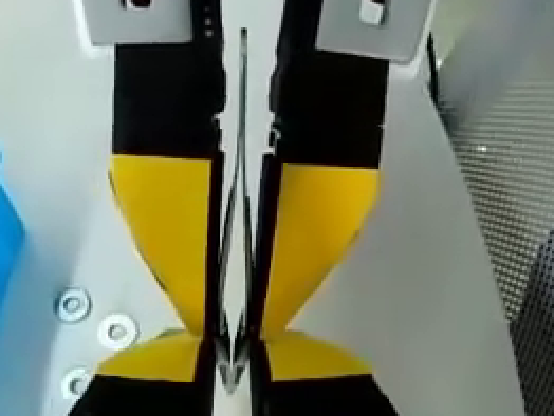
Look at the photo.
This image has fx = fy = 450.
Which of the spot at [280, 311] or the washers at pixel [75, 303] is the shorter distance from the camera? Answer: spot at [280, 311]
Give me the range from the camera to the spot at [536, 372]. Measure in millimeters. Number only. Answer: 179
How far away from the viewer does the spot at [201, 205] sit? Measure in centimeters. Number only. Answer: 9.0
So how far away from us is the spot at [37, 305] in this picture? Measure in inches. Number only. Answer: 6.5
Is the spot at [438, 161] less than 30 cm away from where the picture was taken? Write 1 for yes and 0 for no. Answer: 1
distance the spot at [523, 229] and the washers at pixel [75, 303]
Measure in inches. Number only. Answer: 8.4
